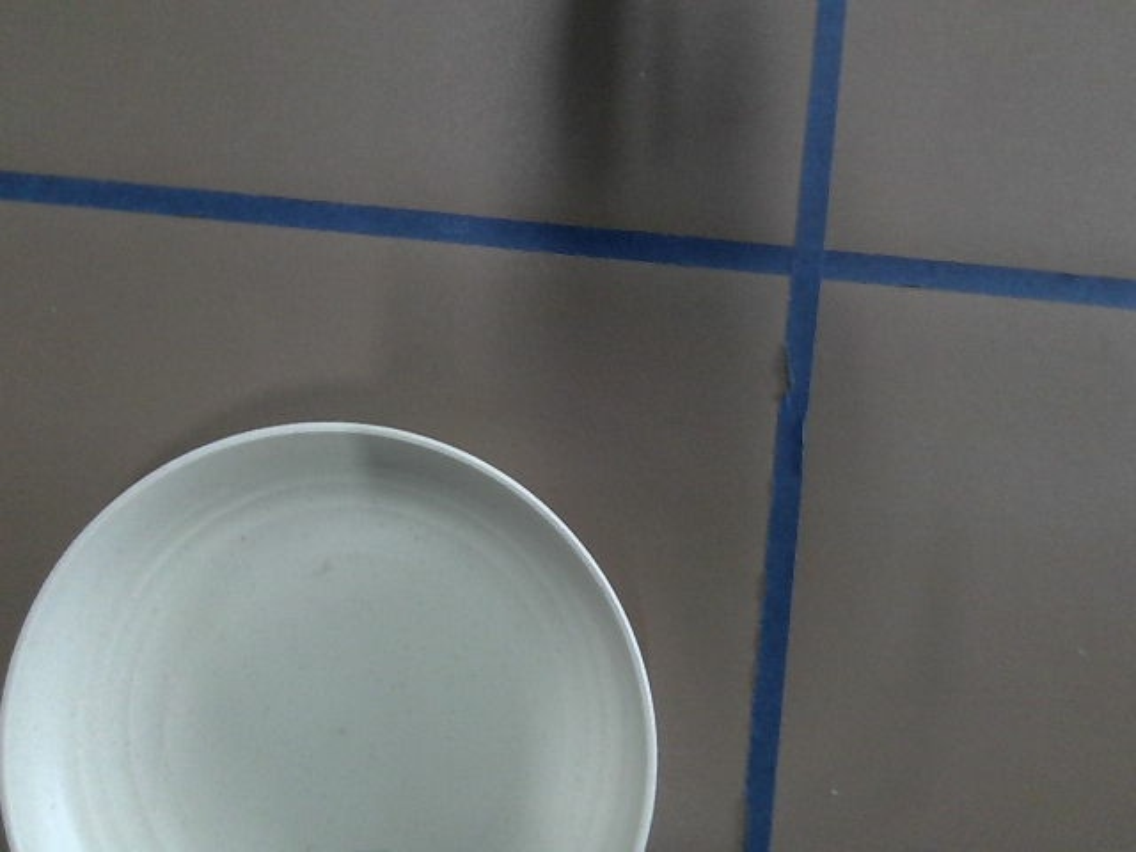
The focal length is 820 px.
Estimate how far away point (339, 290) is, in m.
0.282
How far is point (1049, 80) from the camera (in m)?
0.280
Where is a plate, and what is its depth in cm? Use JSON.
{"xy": [325, 639], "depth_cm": 28.0}
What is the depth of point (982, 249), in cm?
28.0
